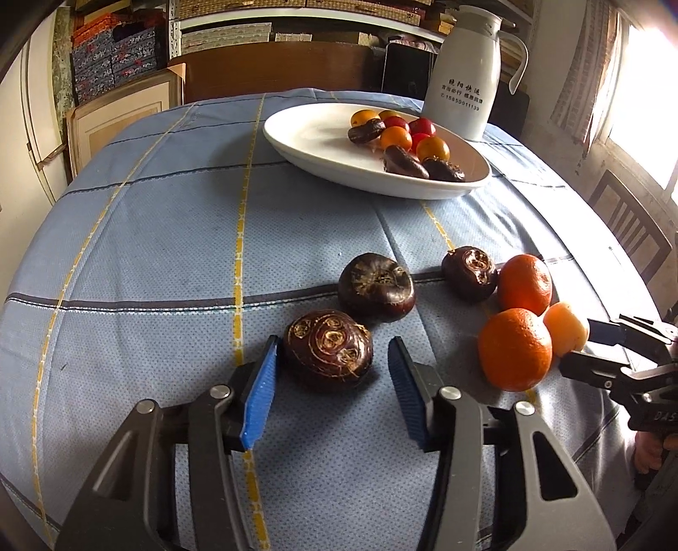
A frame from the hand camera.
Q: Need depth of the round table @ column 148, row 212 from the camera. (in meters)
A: 0.183 metres
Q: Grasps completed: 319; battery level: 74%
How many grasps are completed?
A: 319 grasps have been completed.
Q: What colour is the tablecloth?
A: The tablecloth is blue with yellow and dark lines.
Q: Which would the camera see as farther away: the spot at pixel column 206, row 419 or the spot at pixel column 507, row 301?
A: the spot at pixel column 507, row 301
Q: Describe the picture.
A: A black gripper reaches towards a dark brown, round item on a cloth-covered table, with orange fruits, a plate of produce and a pitcher also in view.
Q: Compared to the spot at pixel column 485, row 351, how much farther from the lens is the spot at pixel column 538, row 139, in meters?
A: 0.927 metres
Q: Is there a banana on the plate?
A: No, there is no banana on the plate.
